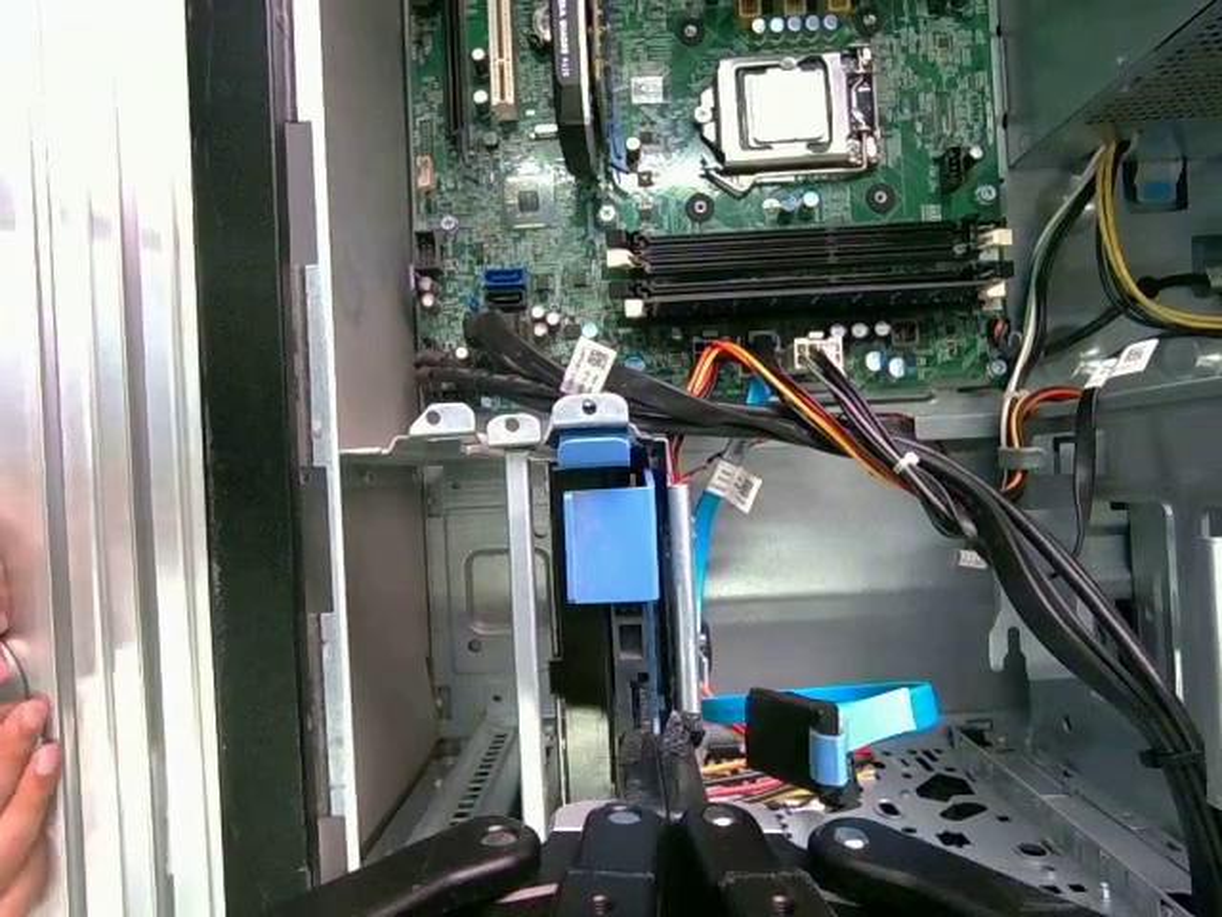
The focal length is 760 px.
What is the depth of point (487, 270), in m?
0.31
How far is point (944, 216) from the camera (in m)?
0.31
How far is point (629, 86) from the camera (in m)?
0.32
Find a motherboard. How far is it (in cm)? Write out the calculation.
Position in the image: (652, 180)
Endpoints: (413, 198), (1001, 198)
Span in the image = 1001 - 413 = 588 px
Real span ≈ 24.4 cm
Distance from the camera = focal length × real span / span in the image = 760 × 24.4 / 588 = 31.5 cm
